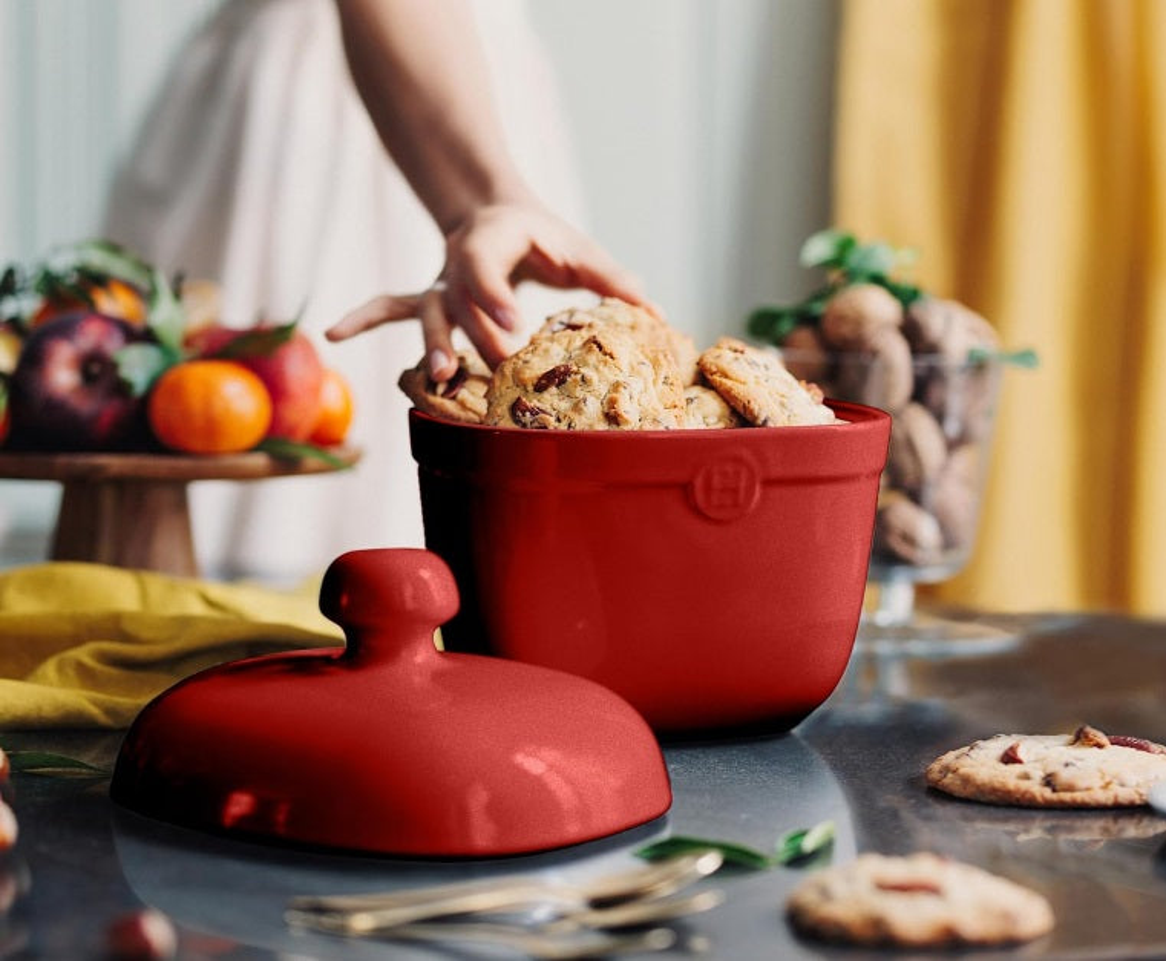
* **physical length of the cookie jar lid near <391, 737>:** 17cm
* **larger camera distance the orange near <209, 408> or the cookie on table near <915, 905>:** The orange
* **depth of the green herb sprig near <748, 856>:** 81cm
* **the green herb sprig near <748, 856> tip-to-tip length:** 6cm
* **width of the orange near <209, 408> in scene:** 7cm
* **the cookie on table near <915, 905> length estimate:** 8cm
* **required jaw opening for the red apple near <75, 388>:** 8cm
